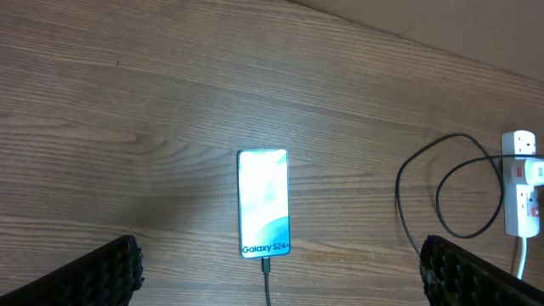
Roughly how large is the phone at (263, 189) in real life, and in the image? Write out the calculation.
Physical span ≈ 15.7 cm
Opposite edges: (262, 150), (265, 257)
Span in the image = sqrt((265 - 262)^2 + (257 - 150)^2) = 107 px
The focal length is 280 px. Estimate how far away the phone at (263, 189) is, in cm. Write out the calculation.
Depth = focal length * physical span / span in the image = 280 * 15.7 / 107 = 41.1 cm
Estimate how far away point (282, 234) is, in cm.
41.3
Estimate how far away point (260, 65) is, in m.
0.427
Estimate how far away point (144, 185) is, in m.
0.373
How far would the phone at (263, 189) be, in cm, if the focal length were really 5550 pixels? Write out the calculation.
Depth = focal length * physical span / span in the image = 5550 * 15.7 / 107 = 814.3 cm
